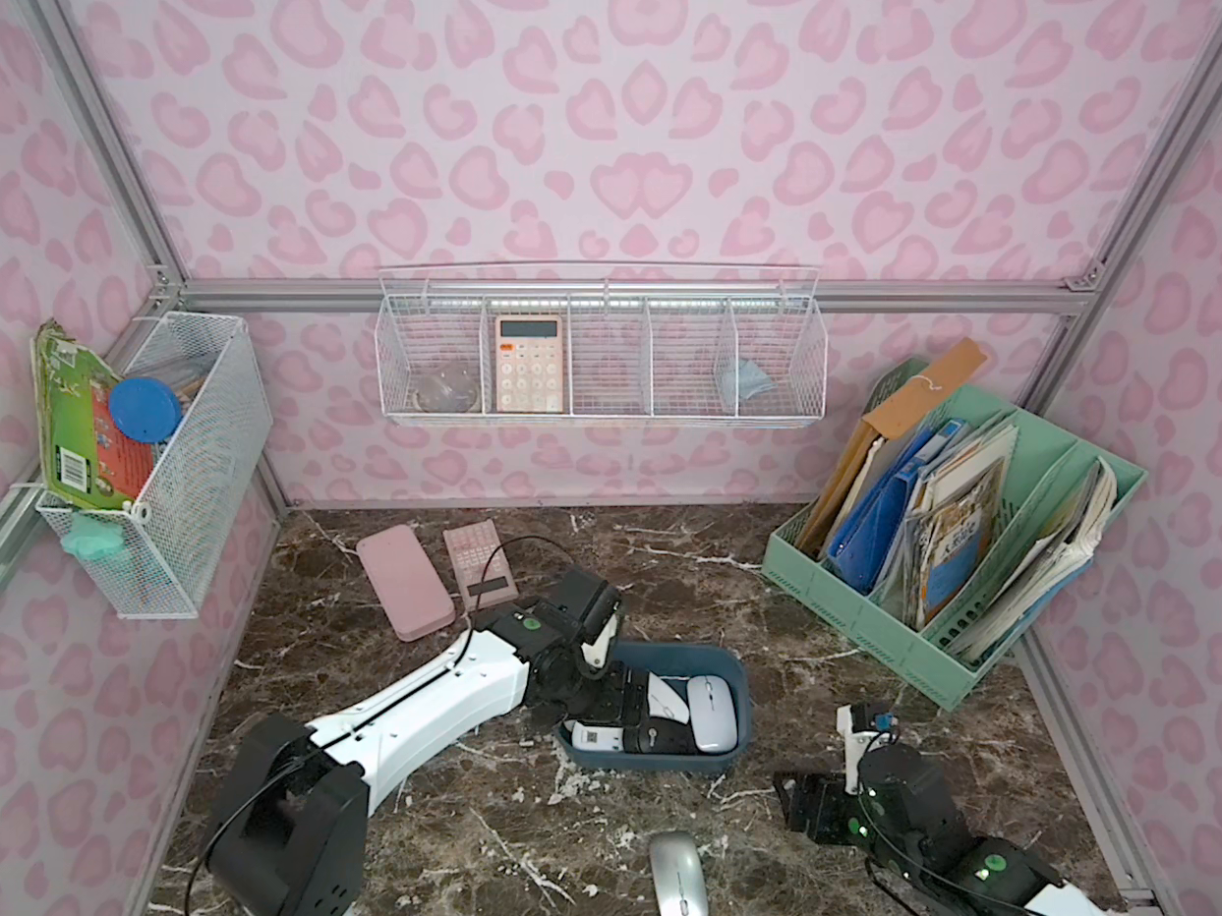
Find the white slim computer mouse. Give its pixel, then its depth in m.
(714, 721), 0.952 m
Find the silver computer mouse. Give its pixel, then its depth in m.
(676, 868), 0.866 m
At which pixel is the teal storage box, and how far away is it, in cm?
(671, 659), 100.4 cm
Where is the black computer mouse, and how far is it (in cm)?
(660, 737), 90.4 cm
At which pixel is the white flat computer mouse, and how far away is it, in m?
(662, 702), 0.957 m
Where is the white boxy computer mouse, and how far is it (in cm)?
(585, 737), 90.6 cm
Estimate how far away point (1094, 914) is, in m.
0.547
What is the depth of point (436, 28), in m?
0.770
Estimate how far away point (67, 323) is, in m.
0.799
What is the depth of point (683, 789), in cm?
91.6
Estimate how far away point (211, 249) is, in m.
0.931
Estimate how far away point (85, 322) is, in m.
0.818
